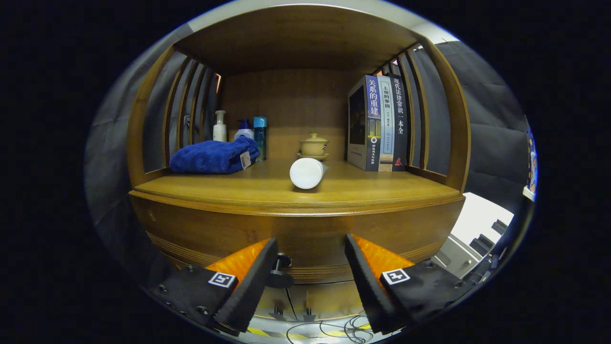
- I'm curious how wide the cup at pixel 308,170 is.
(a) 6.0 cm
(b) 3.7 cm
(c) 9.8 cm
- b
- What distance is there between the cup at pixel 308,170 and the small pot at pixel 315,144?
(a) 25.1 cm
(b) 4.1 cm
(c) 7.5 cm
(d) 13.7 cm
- a
